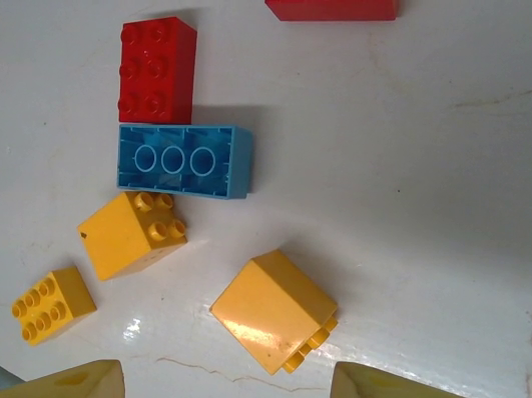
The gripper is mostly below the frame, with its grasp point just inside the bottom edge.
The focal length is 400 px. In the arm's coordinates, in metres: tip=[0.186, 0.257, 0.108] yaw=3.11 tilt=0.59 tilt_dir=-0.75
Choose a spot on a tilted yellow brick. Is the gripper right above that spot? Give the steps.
Tilted yellow brick: pixel (275, 310)
Going straight down, the gripper lands at: (303, 314)
Error right in the image ≈ -0.012 m
Error up in the image ≈ 0.001 m
Image right, in the arm's axes = (cos(yaw), sin(yaw)) = (cos(3.11), sin(3.11)) = (-1.000, 0.032)
Image up, in the arm's axes = (-sin(yaw), cos(yaw)) = (-0.032, -1.000)
Move = error right * image right + error up * image up = -0.012 * (-1.000, 0.032) + 0.001 * (-0.032, -1.000) = (0.012, -0.001) m
Target = tip + move = (0.186, 0.257) + (0.012, -0.001) = (0.198, 0.256) m
Distance to move = sqrt(0.012^2 + (-0.001)^2) = 0.012 m
Lined up (within 0.02 m)? 0.012 < 0.02, so yes
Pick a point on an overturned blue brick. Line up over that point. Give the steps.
Overturned blue brick: pixel (182, 160)
Going straight down, the gripper lands at: (303, 314)
Error right in the image ≈ -0.062 m
Error up in the image ≈ 0.063 m
Image right, in the arm's axes = (cos(yaw), sin(yaw)) = (cos(3.11), sin(3.11)) = (-1.000, 0.032)
Image up, in the arm's axes = (-sin(yaw), cos(yaw)) = (-0.032, -1.000)
Move = error right * image right + error up * image up = -0.062 * (-1.000, 0.032) + 0.063 * (-0.032, -1.000) = (0.060, -0.065) m
Target = tip + move = (0.186, 0.257) + (0.060, -0.065) = (0.246, 0.192) m
Distance to move = sqrt(0.060^2 + (-0.065)^2) = 0.088 m
Lined up before the move (within 0.02 m)? 0.088 >= 0.02, so no
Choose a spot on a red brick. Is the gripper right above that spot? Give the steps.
Red brick: pixel (157, 68)
Going straight down, the gripper lands at: (303, 314)
Error right in the image ≈ -0.073 m
Error up in the image ≈ 0.106 m
Image right, in the arm's axes = (cos(yaw), sin(yaw)) = (cos(3.11), sin(3.11)) = (-1.000, 0.032)
Image up, in the arm's axes = (-sin(yaw), cos(yaw)) = (-0.032, -1.000)
Move = error right * image right + error up * image up = -0.073 * (-1.000, 0.032) + 0.106 * (-0.032, -1.000) = (0.070, -0.108) m
Target = tip + move = (0.186, 0.257) + (0.070, -0.108) = (0.256, 0.149) m
Distance to move = sqrt(0.070^2 + (-0.108)^2) = 0.129 m
Lined up (within 0.02 m)? 0.129 >= 0.02, so no
